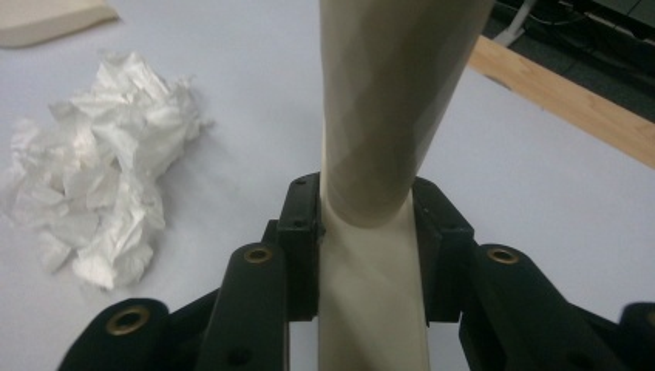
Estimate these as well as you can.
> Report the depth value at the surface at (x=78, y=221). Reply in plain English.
The surface at (x=78, y=221) sits about 19.2 centimetres away.
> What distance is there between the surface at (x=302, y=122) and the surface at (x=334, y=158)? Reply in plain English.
It comes to 19.6 centimetres.
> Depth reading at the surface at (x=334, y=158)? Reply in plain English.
Roughly 7.3 centimetres.
